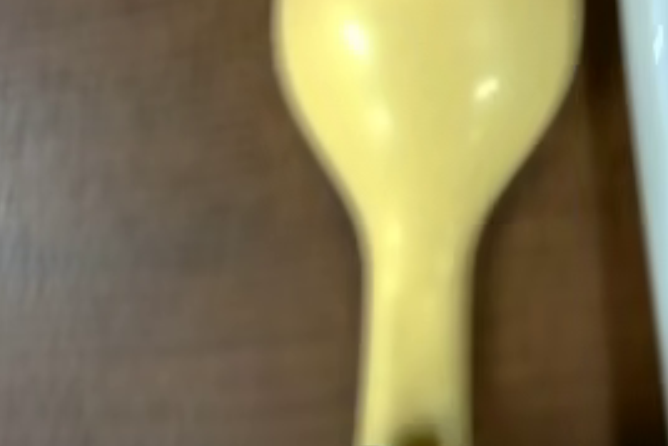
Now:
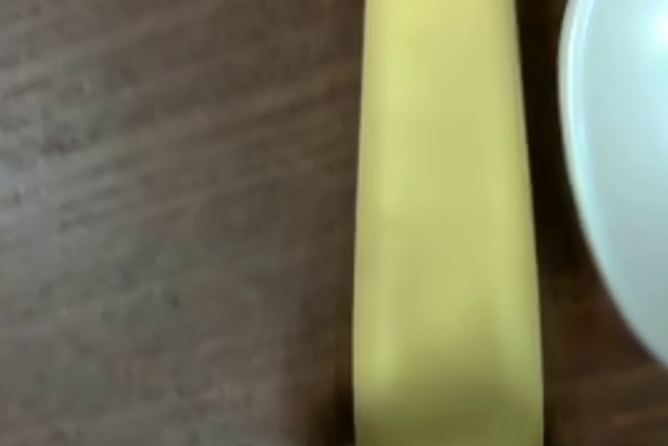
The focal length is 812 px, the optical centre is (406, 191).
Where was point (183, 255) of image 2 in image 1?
out of view
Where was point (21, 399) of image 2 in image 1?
out of view
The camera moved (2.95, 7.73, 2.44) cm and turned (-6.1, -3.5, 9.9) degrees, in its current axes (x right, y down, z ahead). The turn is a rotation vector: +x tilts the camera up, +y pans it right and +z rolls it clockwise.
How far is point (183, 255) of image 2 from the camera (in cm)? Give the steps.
Same point in image 1: out of view, so can't triangulate
Depth by eye ≈ 10.0 cm
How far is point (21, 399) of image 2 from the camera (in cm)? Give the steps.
Same point in image 1: out of view, so can't triangulate
Depth by eye ≈ 10.8 cm
